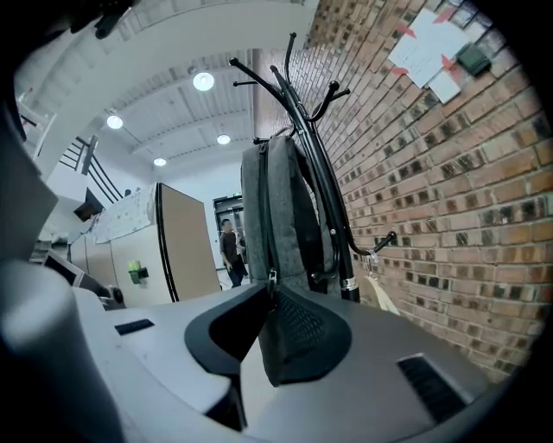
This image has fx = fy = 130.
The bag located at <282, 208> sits 142 millimetres from the camera.
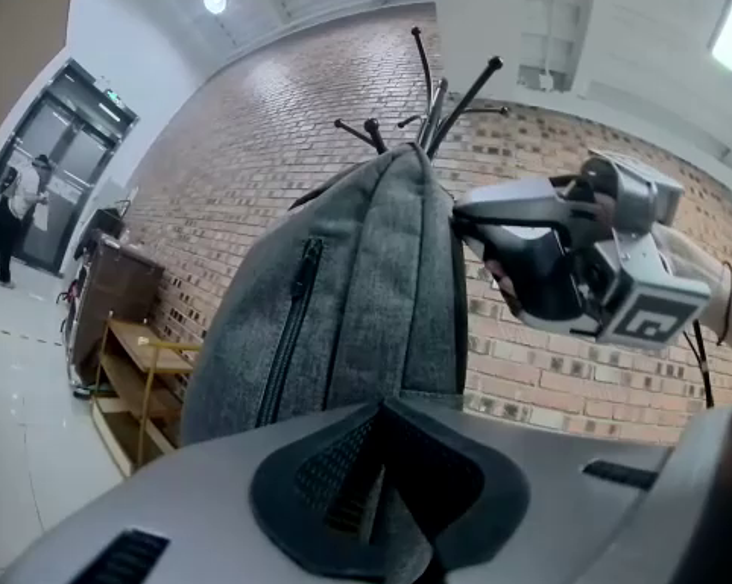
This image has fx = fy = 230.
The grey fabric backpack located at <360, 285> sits 137 millimetres from the camera.
